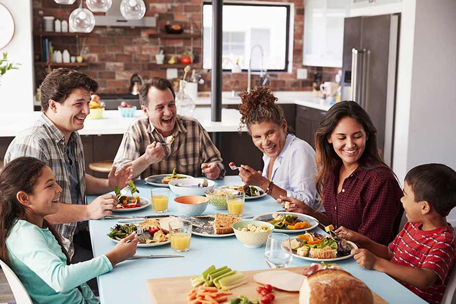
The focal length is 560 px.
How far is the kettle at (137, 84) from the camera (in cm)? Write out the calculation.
Endpoints: (139, 74), (131, 94)
Physical size ~ 26.7 cm
Apparent size = sqrt((139 - 131)**2 + (94 - 74)**2) = 22 px
Depth = focal length * physical size / apparent size = 560 * 26.7 / 22 = 679.6 cm
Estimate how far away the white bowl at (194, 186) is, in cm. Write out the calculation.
Endpoints: (168, 186), (214, 186)
Physical size ~ 22.7 cm
Apparent size = 214 - 168 = 46 px
Depth = focal length * physical size / apparent size = 560 * 22.7 / 46 = 276.3 cm
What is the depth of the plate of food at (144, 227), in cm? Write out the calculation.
Endpoints: (107, 235), (168, 231)
Physical size ~ 23.4 cm
Apparent size = sqrt((168 - 107)**2 + (235 - 231)**2) = 61 px
Depth = focal length * physical size / apparent size = 560 * 23.4 / 61 = 214.8 cm
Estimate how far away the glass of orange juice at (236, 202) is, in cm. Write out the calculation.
Endpoints: (235, 191), (235, 216)
Physical size ~ 10.6 cm
Apparent size = 216 - 191 = 25 px
Depth = focal length * physical size / apparent size = 560 * 10.6 / 25 = 237.4 cm
